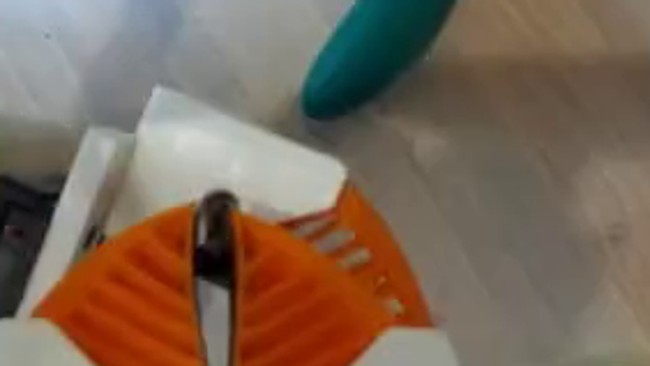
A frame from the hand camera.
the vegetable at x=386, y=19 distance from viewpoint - 339 mm
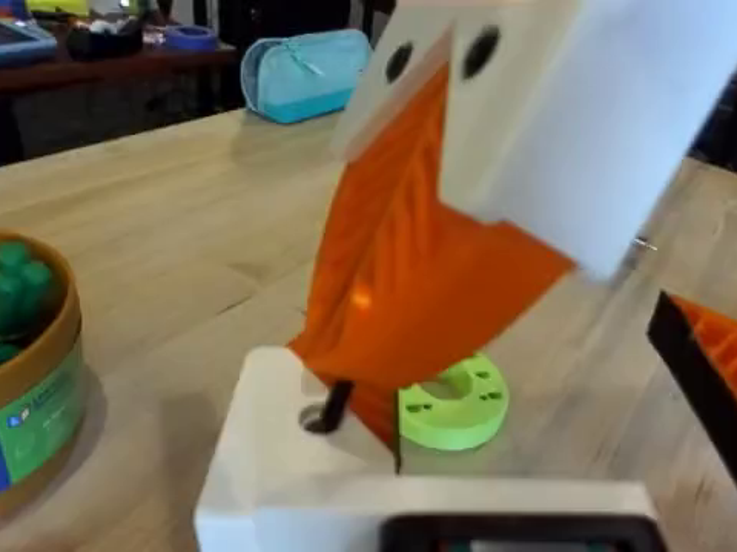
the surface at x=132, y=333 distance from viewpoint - 392 mm
